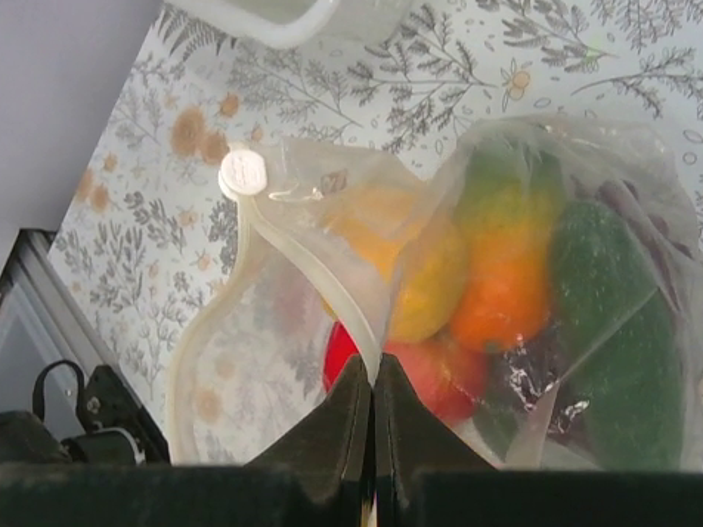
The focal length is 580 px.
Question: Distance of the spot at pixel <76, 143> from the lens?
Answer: 0.652 meters.

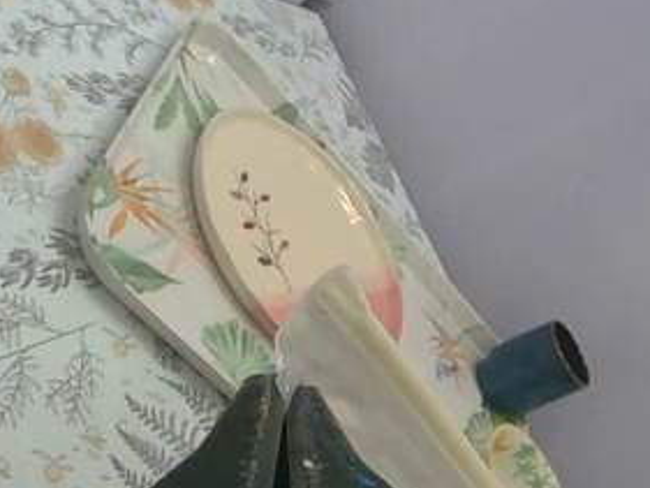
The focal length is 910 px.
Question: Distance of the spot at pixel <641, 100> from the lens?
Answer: 0.831 meters.

